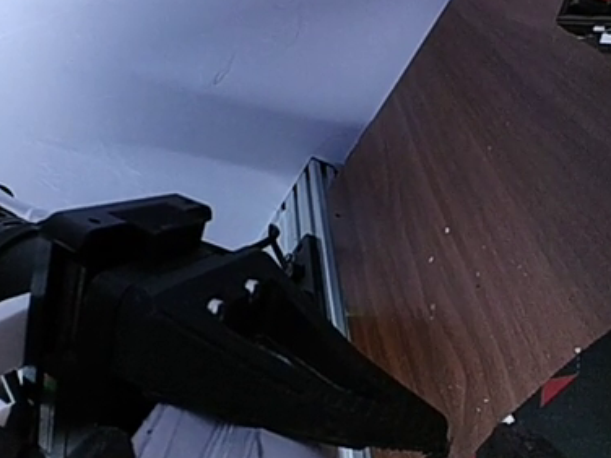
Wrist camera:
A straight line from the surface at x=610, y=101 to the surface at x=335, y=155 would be 403 millimeters long.
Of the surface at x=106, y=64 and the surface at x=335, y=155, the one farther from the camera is the surface at x=335, y=155.
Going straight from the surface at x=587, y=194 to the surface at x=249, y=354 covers 205 millimeters.
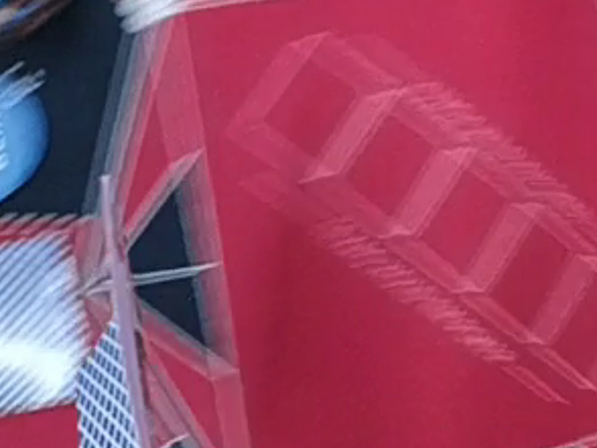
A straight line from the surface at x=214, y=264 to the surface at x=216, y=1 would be 103 millimeters long.
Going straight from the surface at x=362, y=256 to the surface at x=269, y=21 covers 98 millimeters.
